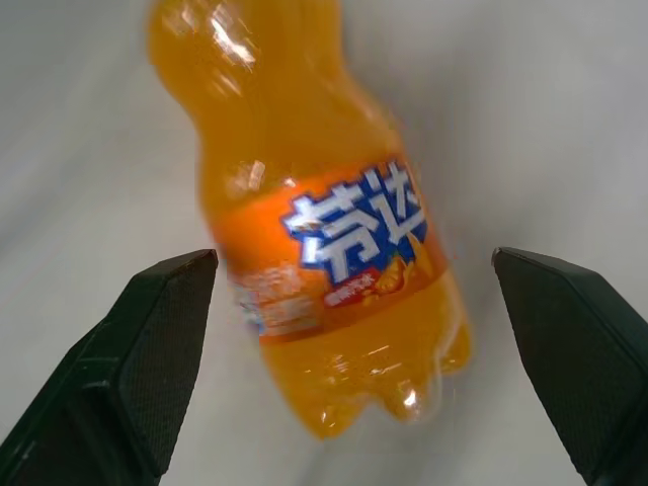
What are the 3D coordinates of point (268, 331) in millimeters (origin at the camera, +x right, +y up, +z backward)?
(-15, -23, -106)

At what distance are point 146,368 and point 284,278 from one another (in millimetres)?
42

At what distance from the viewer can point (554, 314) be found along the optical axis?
0.076 metres

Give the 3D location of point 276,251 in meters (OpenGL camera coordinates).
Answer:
(-0.012, -0.002, -0.099)

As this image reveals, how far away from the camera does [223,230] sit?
0.105 metres

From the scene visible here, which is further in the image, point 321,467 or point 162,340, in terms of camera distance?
point 321,467

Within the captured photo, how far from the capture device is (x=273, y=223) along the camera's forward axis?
0.097 m

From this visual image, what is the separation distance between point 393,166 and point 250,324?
58 mm

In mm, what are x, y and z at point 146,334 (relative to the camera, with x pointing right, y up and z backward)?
(-29, -15, -65)

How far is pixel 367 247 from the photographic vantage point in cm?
10.0

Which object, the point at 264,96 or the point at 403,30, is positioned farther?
the point at 403,30

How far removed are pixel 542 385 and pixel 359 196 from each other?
0.058 m

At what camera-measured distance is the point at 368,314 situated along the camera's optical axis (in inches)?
3.98

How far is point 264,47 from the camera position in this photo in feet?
0.329

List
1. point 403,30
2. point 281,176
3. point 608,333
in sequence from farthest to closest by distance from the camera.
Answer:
point 403,30, point 281,176, point 608,333

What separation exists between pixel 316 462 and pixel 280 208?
0.071 meters

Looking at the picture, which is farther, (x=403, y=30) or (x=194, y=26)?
(x=403, y=30)

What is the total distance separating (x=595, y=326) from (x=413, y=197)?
0.187 ft

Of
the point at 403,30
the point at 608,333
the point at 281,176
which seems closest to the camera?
the point at 608,333

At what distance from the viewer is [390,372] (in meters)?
0.104

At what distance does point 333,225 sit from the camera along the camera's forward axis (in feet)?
0.322

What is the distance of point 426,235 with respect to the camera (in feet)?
0.365
